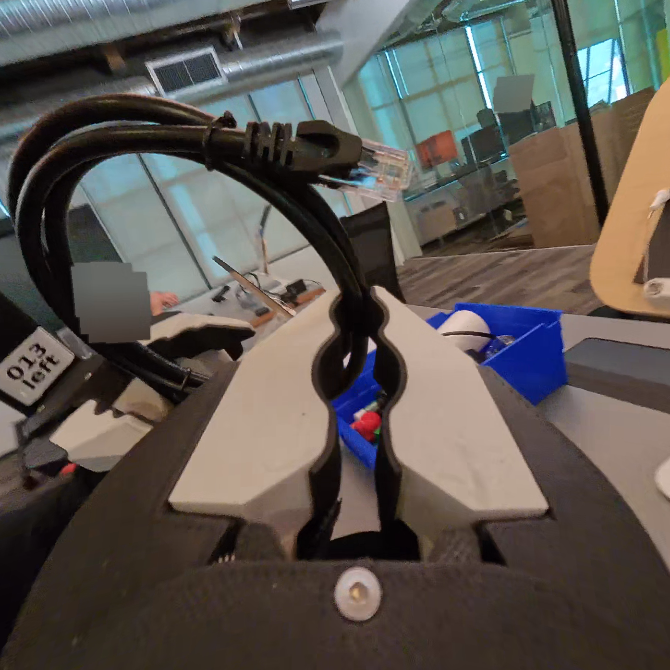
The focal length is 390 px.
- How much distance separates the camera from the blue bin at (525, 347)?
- 450 millimeters
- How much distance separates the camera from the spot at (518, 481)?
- 67 millimeters
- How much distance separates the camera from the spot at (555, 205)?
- 3087 millimeters
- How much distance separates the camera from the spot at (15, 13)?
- 2436 millimeters
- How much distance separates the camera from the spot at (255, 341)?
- 1685 millimeters
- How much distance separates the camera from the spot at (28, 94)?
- 3898 millimeters
